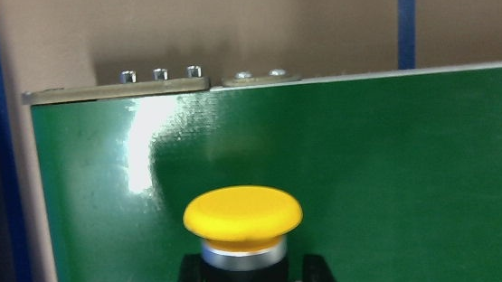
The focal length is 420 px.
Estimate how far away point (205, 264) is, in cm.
13.7
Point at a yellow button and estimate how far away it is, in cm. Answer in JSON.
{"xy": [249, 216], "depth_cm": 13.3}
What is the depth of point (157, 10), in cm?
23.9
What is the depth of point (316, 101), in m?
0.18
